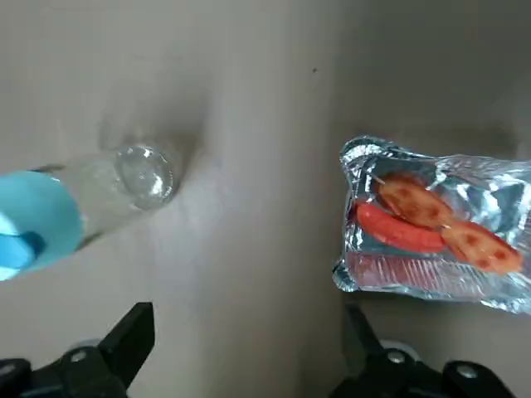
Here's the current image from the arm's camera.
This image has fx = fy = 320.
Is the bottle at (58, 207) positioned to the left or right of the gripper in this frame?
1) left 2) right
1) left
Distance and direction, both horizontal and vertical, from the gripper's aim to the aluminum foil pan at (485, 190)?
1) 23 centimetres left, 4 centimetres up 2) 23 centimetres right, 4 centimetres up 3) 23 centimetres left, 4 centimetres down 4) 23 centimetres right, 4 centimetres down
2) 23 centimetres right, 4 centimetres up
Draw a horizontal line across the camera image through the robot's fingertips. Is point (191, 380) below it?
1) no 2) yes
2) yes
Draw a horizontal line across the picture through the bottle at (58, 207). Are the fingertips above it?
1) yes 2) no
2) no
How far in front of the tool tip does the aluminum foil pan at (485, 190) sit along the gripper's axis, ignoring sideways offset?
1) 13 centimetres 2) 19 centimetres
2) 19 centimetres
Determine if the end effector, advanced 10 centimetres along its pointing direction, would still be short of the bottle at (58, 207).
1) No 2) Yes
1) No
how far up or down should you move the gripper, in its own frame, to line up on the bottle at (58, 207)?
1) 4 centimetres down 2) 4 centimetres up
2) 4 centimetres up
